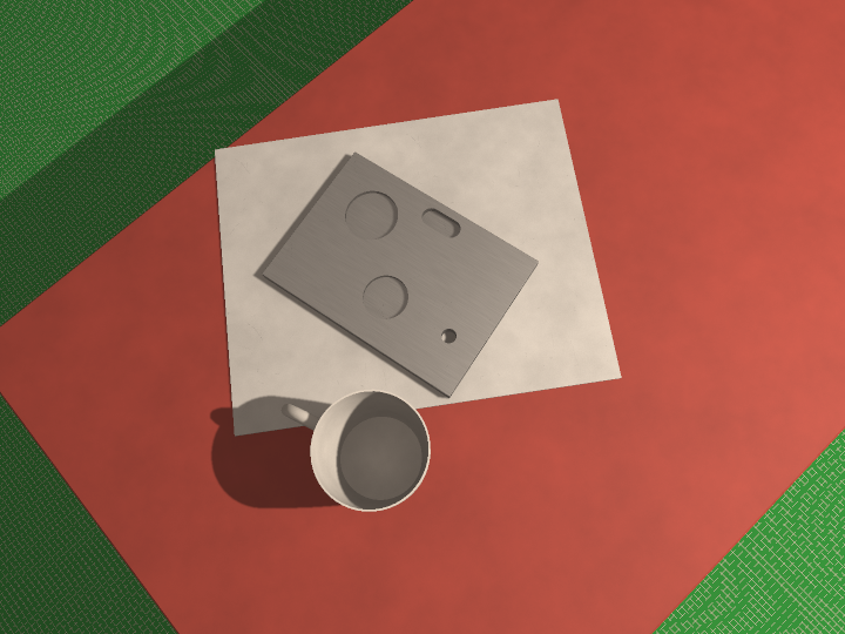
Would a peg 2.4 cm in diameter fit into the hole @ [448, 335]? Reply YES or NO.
NO
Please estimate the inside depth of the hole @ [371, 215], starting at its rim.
0.5 cm
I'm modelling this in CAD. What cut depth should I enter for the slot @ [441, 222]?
0.7 cm
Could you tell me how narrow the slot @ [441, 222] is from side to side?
1.9 cm
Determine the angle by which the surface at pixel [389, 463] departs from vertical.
90 degrees
